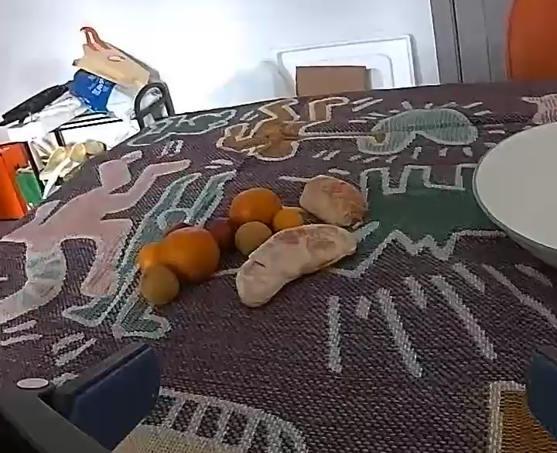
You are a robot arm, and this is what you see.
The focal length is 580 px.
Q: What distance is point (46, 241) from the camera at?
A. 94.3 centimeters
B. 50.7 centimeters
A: B.
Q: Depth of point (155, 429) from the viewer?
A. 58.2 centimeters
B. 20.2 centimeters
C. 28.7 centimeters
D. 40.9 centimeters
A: C.
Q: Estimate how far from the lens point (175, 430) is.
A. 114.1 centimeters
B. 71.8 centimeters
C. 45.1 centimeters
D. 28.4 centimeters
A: D.
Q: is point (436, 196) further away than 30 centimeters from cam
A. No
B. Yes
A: B.
